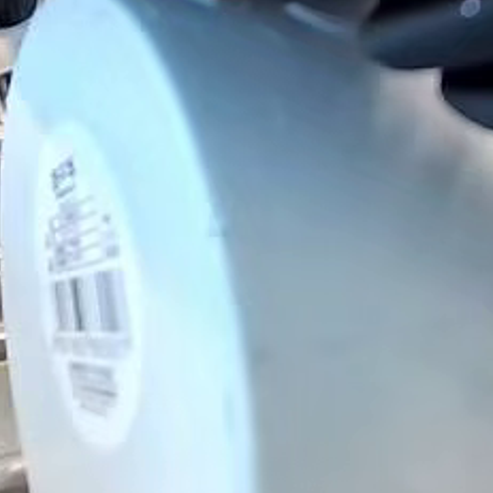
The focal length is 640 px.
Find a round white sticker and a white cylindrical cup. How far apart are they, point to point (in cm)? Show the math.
Round white sticker: at (88, 261), depth ≈ 7.3 cm
White cylindrical cup: at (353, 385), depth ≈ 5.7 cm
Gap in the image plane ≈ 2.8 cm
Depth gap = 7.3 - 5.7 = 1.6 cm
Total distance = sqrt(gap in the image plane^2 + depth gap^2) = sqrt(2.8^2 + 1.6^2) = 3.2 cm
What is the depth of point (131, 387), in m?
0.066
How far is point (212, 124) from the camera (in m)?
0.060
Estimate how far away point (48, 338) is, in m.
0.085
